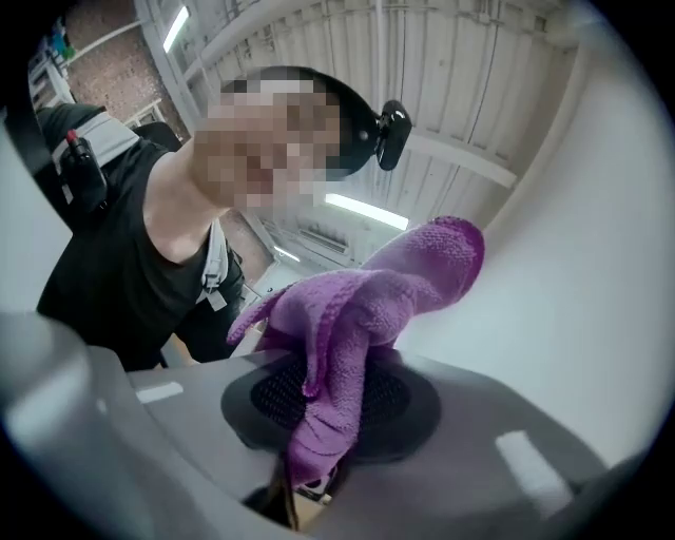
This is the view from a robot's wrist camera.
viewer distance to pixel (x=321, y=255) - 4.38 meters
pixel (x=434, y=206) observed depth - 1.74 meters
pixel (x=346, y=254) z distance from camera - 3.69 meters
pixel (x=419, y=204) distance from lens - 1.84 meters
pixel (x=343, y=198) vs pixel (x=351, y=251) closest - Pixel (x=343, y=198)
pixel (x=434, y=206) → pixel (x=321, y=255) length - 3.14 meters
